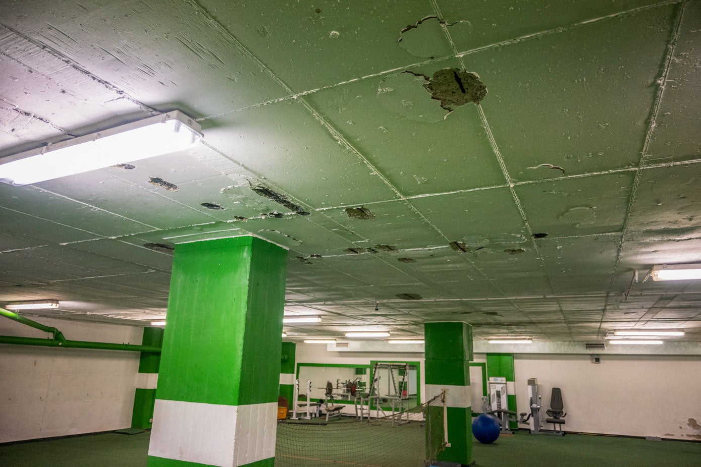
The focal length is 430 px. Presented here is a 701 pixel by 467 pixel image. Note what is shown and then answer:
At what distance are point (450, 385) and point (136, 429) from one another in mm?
9782

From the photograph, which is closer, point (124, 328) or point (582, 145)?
point (582, 145)

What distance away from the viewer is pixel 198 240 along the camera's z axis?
14.4 feet

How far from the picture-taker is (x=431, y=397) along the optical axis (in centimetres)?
967

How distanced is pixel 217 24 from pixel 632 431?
58.7 ft

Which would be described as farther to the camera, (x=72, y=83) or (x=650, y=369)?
(x=650, y=369)

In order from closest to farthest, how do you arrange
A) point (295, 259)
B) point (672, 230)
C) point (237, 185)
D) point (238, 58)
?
point (238, 58)
point (237, 185)
point (672, 230)
point (295, 259)

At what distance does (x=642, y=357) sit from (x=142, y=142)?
17.7 metres

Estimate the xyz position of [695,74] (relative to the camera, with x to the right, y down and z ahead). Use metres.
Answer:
(1.43, -0.66, 1.77)

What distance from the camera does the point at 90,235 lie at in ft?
14.1

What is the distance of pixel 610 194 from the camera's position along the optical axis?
296 cm

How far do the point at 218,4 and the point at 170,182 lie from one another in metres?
1.74

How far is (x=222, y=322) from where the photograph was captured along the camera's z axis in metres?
3.98

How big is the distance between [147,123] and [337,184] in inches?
50.2

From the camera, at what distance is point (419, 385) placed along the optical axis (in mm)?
17766

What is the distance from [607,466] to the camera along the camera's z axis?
31.4 ft

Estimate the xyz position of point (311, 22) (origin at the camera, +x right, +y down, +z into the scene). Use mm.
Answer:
(-147, -787, 1598)

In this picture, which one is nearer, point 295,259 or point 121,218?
point 121,218

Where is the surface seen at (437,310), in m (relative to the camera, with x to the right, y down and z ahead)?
(1.79, 1.59, 8.80)

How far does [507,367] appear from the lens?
16453 mm

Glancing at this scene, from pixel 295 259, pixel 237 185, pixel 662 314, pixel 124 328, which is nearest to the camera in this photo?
pixel 237 185

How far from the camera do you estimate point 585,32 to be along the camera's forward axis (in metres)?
1.58

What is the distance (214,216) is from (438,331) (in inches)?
303
